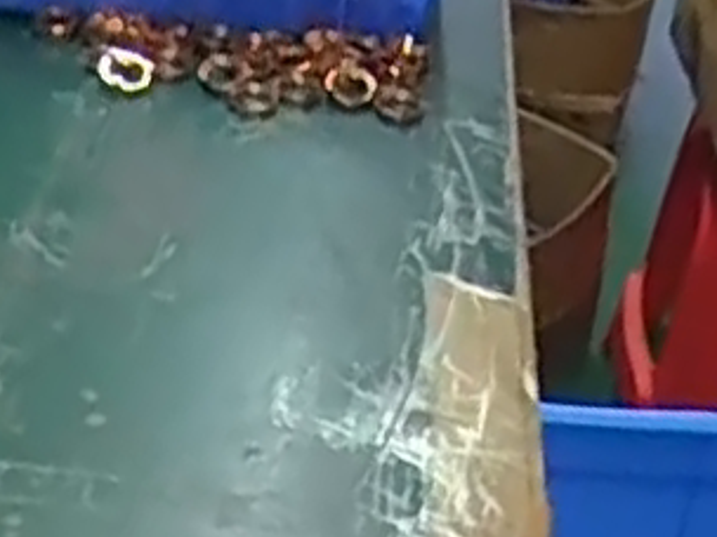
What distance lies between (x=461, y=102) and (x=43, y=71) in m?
0.234

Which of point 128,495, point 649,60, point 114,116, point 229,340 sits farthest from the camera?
point 649,60

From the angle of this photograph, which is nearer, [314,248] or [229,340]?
[229,340]

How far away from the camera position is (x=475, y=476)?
0.572m

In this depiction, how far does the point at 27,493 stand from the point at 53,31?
370mm

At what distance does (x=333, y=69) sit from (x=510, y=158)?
0.120 metres

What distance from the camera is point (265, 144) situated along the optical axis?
77.0cm

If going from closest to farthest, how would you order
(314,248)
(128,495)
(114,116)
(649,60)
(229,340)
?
(128,495) < (229,340) < (314,248) < (114,116) < (649,60)

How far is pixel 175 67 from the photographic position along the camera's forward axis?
0.819 m

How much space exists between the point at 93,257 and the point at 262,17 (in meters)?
0.242

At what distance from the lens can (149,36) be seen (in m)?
0.838

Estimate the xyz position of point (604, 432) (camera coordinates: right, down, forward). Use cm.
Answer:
(14.2, 9.5, 84.9)

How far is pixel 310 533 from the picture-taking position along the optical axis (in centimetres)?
54.3

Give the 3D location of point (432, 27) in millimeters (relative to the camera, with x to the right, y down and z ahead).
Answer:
(43, -141, 848)

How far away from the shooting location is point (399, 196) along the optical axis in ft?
2.435

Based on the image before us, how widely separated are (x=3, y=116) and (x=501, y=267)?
0.904 feet

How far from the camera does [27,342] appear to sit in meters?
0.619

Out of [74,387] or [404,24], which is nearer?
[74,387]

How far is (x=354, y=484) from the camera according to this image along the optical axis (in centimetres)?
56.6

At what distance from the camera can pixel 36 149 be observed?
0.740 metres

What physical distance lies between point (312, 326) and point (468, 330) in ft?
0.227

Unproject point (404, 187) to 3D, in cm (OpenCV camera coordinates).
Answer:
(2.4, -4.2, 74.8)

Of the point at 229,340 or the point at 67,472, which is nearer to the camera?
the point at 67,472
